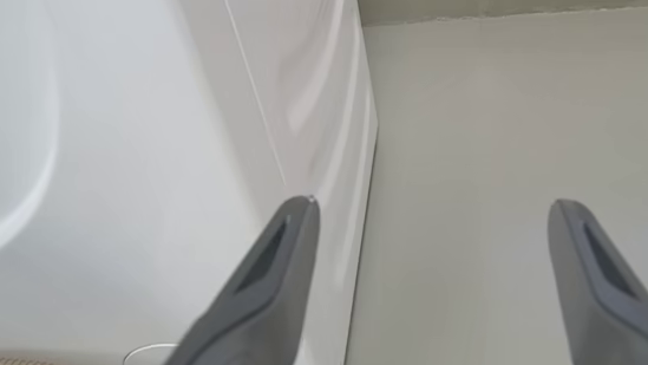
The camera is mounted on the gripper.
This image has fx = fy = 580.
Which is closest to the camera between pixel (299, 51) and pixel (290, 307)? pixel (290, 307)
In this picture, how far from the camera is pixel (85, 330) in centimetres? Digits only. 47.1
How far away does pixel (292, 145) sit from the point where this was shot in centimetres? Digits only. 42.7
